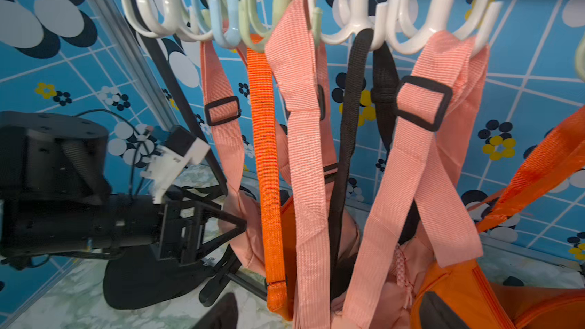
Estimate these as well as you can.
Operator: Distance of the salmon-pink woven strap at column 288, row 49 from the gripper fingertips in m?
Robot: About 0.172 metres.
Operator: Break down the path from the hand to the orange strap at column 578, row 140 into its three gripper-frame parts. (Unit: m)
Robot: Right 0.184 metres, up 0.031 metres and forward 0.100 metres.
